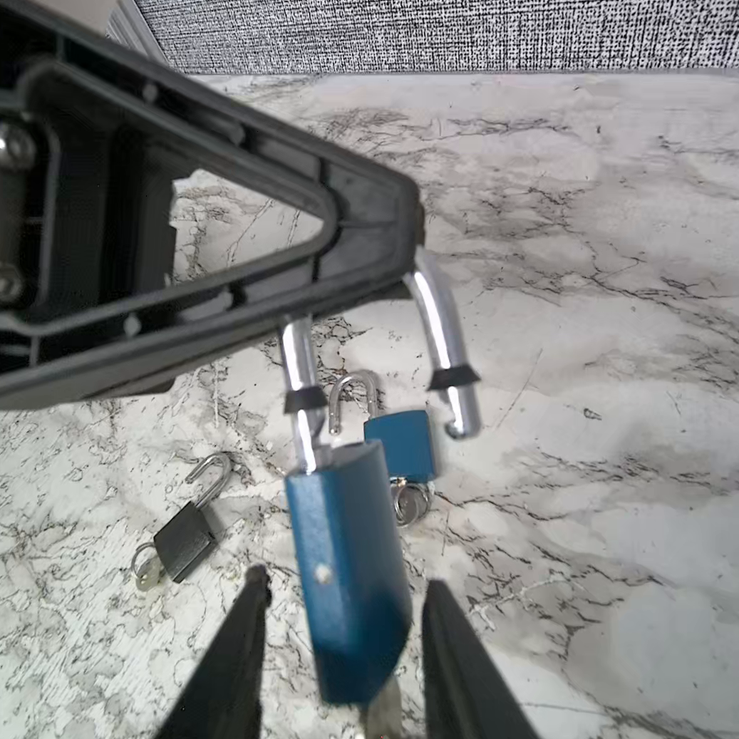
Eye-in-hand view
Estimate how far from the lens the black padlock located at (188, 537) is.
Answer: 10.6 inches
